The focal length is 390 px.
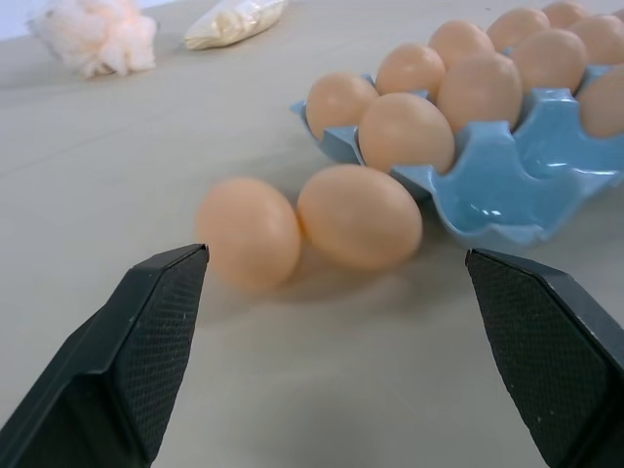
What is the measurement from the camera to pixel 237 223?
134mm

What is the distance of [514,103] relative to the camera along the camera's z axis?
0.555 ft

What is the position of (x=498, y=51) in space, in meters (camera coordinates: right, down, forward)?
(0.117, -0.116, 0.239)

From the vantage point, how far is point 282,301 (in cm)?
15.3

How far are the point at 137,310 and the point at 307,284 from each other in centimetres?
9.7

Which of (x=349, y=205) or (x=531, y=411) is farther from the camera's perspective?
(x=349, y=205)

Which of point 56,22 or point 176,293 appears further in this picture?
point 56,22

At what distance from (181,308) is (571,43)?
0.209 m

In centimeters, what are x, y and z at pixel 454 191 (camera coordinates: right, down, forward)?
(5.9, -1.8, 15.8)

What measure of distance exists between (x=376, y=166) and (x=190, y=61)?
0.327 metres

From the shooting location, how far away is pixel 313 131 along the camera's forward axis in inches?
7.93

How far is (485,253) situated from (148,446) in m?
0.085

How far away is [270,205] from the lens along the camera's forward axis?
0.458 feet

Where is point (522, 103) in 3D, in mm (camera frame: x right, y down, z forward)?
(97, -61, 177)

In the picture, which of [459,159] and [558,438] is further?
[459,159]

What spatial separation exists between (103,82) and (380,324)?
387mm

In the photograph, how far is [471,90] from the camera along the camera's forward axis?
0.168m

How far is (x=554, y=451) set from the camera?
67 mm

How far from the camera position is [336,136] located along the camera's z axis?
185 millimetres

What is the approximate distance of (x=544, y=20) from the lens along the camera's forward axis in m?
0.231

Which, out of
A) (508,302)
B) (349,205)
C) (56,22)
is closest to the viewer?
(508,302)

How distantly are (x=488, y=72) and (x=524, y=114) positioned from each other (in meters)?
0.028

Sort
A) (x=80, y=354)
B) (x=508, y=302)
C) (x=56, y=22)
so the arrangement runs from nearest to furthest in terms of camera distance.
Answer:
1. (x=80, y=354)
2. (x=508, y=302)
3. (x=56, y=22)
